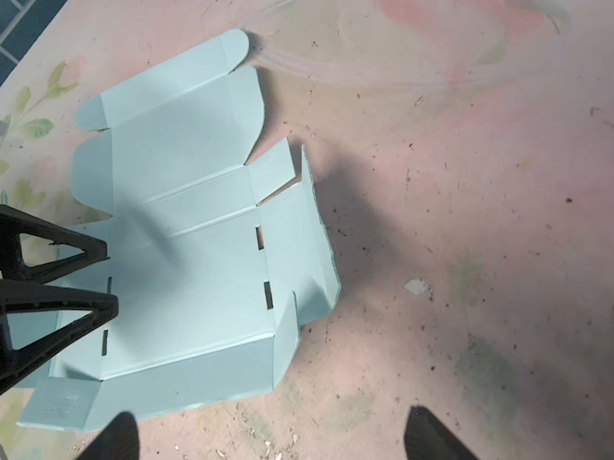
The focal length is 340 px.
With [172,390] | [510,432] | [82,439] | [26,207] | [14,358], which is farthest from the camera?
[26,207]

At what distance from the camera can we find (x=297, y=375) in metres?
0.241

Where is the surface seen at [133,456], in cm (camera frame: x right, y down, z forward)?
(-4.6, 5.6, 8.6)

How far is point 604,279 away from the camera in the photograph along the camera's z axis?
22.4 cm

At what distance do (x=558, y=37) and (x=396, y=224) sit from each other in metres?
0.176

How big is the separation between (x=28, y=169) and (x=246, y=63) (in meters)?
0.281

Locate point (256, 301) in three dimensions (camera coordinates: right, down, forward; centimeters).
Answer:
(-3.9, 5.0, 25.5)

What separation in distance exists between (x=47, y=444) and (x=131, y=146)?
0.865 feet

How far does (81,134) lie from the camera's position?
14.39 inches

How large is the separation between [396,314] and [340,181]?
0.102 metres

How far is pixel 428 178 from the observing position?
0.264 meters

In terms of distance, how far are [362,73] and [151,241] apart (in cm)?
23.3

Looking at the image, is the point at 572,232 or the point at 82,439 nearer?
the point at 572,232

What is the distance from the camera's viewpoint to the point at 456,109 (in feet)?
0.907

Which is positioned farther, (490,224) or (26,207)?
(26,207)

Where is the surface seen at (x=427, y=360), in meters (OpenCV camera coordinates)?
(0.074, 0.077, 0.228)

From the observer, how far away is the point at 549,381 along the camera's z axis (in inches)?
8.40

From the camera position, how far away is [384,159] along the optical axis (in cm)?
27.6

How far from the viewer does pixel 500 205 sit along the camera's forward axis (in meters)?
0.248

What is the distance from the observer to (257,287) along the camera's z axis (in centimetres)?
25.9

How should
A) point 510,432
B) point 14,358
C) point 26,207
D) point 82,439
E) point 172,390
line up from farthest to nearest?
point 26,207
point 82,439
point 172,390
point 510,432
point 14,358

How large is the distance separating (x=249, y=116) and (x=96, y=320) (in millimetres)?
204
